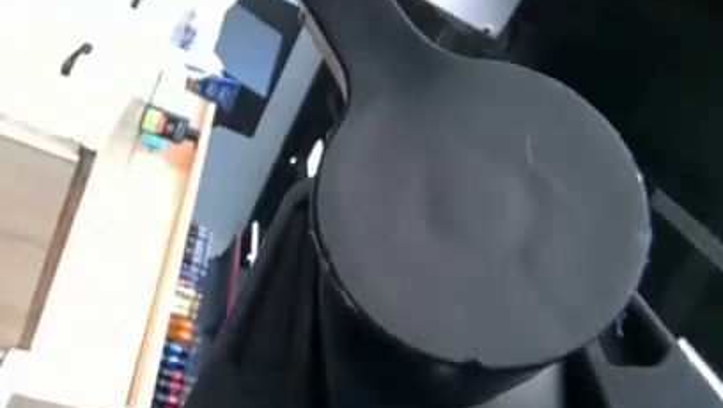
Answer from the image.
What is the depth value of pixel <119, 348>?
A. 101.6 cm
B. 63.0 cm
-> A
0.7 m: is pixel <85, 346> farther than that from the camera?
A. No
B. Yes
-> B
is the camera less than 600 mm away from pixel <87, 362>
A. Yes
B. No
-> B
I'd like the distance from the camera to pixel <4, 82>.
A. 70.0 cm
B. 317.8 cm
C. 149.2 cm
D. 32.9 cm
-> A
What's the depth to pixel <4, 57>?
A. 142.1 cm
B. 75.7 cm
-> B
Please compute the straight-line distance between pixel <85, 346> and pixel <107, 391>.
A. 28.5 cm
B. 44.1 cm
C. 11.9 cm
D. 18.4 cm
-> C
